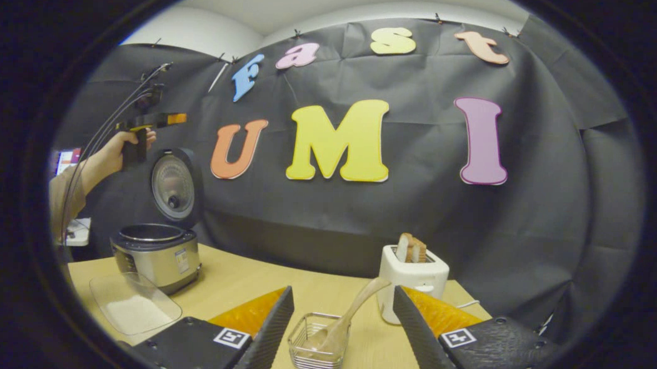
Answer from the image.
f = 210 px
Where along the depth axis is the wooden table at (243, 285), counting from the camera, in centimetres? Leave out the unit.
48.9
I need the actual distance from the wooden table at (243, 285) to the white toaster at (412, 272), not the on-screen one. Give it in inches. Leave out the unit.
18.3
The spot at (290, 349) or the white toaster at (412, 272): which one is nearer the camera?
spot at (290, 349)
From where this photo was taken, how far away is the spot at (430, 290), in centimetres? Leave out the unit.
28.9
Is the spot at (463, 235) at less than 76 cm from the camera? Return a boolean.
True
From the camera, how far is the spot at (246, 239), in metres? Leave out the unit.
0.745
